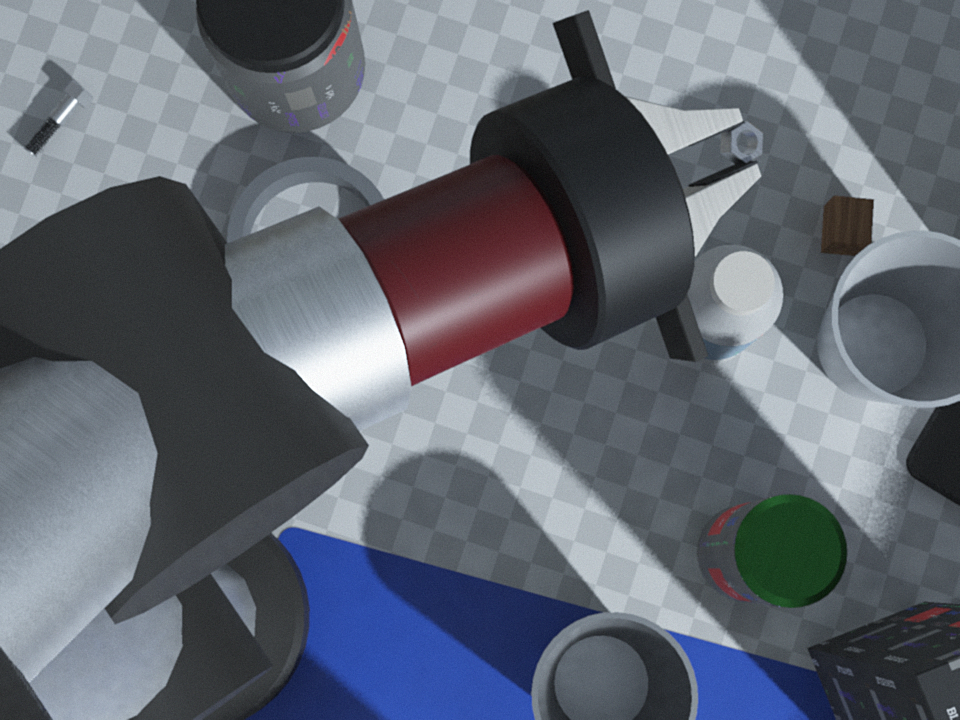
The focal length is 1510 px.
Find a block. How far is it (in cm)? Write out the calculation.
Pixel: (847, 225)
Opposite edges: (845, 254), (849, 197)
Size in the image = sqrt((849 - 845)**2 + (254 - 197)**2) = 57 px
True size ~ 3.2 cm
Distance = focal length * true size / size in the image = 1510 * 3.2 / 57 = 84.8 cm
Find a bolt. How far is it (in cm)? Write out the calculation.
Pixel: (59, 115)
Opposite edges: (29, 151), (82, 88)
Size in the image = sqrt((82 - 29)**2 + (151 - 88)**2) = 82 px
True size ~ 4.7 cm
Distance = focal length * true size / size in the image = 1510 * 4.7 / 82 = 86.5 cm
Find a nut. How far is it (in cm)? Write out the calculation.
Pixel: (752, 143)
Opposite edges: (722, 154), (762, 133)
Size in the image = sqrt((762 - 722)**2 + (154 - 133)**2) = 45 px
True size ~ 1.6 cm
Distance = focal length * true size / size in the image = 1510 * 1.6 / 45 = 53.7 cm
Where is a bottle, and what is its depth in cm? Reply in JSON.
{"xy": [733, 299], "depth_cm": 74.3}
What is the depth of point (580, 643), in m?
0.83
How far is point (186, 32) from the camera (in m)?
0.88
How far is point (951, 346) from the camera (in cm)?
81.7
